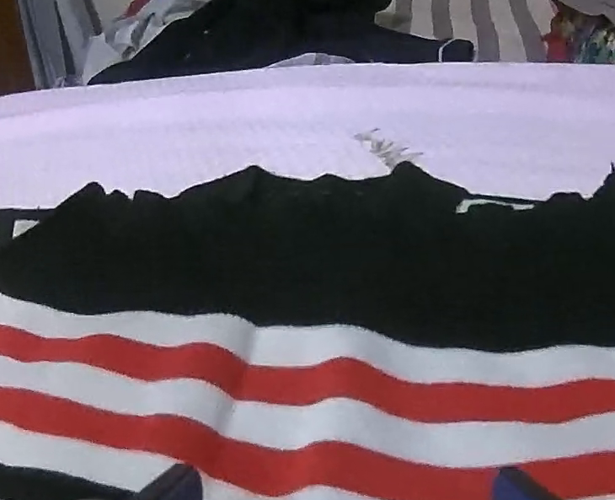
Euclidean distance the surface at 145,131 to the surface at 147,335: 24.4 centimeters.
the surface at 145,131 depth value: 46.1 centimeters.
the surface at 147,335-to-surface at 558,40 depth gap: 97.8 centimeters.
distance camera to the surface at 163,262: 31.5 centimeters.
